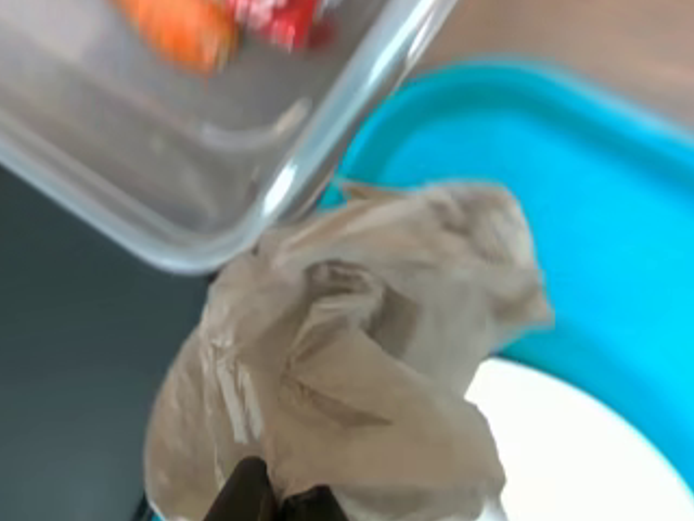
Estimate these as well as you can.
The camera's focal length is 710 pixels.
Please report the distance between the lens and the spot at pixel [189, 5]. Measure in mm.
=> 213 mm.
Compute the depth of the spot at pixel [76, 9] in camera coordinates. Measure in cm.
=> 24.7 cm.
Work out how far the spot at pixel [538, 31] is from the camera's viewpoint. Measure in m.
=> 0.239 m.
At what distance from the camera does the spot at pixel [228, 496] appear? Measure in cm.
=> 8.0 cm.
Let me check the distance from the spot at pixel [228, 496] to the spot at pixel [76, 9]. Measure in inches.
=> 8.7 in.
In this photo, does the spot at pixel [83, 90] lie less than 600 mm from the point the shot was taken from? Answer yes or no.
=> Yes.
